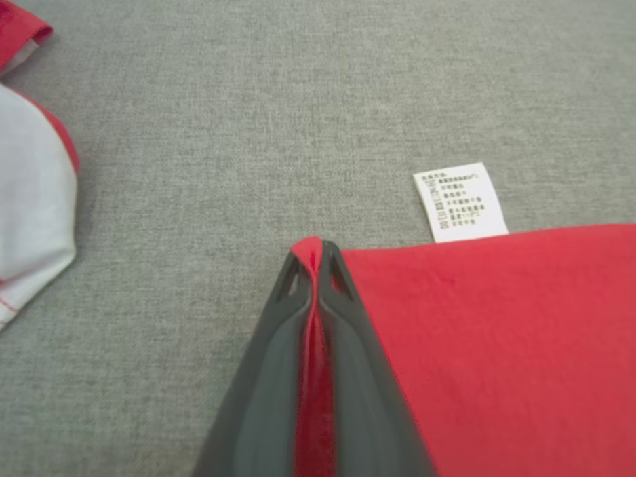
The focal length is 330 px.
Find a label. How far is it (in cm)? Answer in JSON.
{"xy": [460, 202], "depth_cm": 11.5}
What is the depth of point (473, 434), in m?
0.089
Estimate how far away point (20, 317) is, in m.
0.103
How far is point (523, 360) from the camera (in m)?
0.096
